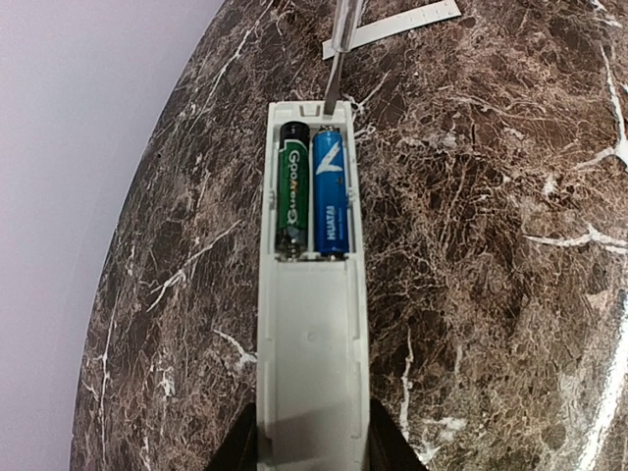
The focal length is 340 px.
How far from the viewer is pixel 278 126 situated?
0.371 ft

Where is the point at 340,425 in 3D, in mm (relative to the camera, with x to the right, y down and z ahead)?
(9, 47, 75)

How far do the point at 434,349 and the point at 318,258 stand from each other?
0.143 metres

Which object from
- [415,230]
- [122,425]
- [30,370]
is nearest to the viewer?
[415,230]

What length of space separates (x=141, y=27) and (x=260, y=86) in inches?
12.26

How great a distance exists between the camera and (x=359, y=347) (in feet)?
0.271

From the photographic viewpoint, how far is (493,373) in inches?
6.67

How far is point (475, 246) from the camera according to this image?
19.8cm

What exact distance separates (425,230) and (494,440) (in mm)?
146

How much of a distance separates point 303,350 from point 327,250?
0.028 metres

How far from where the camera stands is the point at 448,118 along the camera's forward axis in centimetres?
23.1

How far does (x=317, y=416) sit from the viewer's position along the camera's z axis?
0.076 m

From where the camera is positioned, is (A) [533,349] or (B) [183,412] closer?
(A) [533,349]

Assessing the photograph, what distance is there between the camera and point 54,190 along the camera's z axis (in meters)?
0.409

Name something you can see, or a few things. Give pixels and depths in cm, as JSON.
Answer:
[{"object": "green battery", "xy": [292, 191], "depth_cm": 9.9}]

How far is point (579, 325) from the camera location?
14.8 centimetres

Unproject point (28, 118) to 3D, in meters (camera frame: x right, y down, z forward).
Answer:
(-0.405, -0.173, 0.354)

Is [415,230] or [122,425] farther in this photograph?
[122,425]
